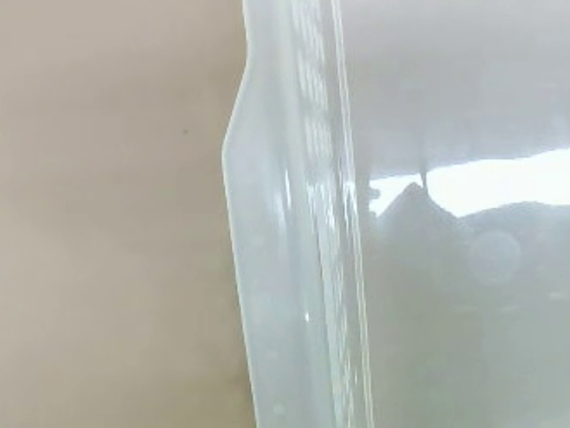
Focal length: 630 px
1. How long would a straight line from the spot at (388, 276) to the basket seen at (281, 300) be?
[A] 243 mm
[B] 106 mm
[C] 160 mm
[B]
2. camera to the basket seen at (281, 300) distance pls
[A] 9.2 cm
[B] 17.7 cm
[A]
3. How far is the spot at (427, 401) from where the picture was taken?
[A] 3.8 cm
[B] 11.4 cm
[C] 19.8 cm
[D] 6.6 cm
[C]
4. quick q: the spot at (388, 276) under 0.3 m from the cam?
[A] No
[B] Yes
[B]
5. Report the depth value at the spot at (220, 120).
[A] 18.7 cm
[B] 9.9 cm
[A]
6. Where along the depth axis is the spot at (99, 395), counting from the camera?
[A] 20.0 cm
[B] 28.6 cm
[A]
